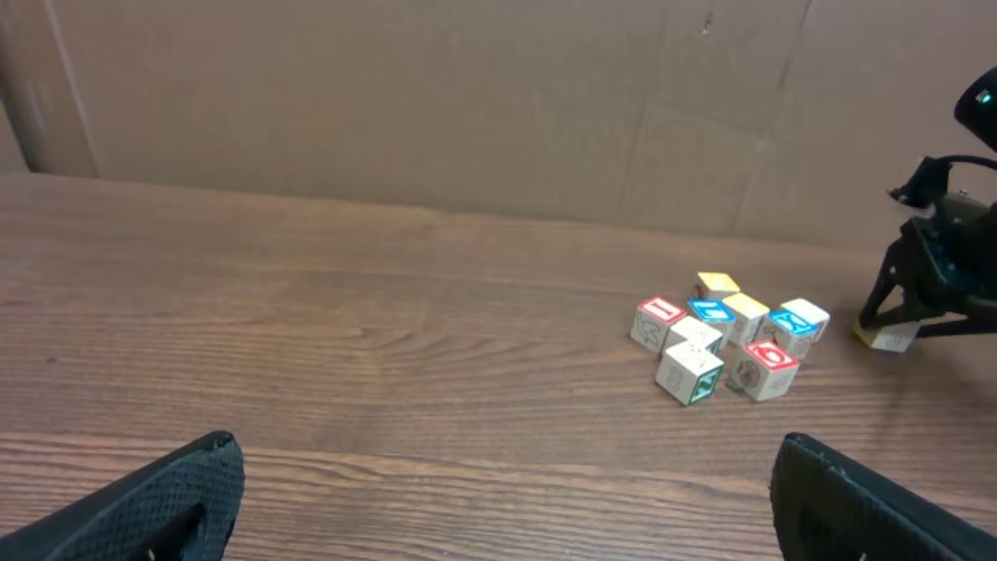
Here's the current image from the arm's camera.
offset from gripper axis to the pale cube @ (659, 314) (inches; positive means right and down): (5.0, 5.1)
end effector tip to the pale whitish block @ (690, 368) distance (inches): 11.3
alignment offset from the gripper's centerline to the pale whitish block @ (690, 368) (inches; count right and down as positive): (5.2, 5.3)
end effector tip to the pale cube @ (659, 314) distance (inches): 13.1
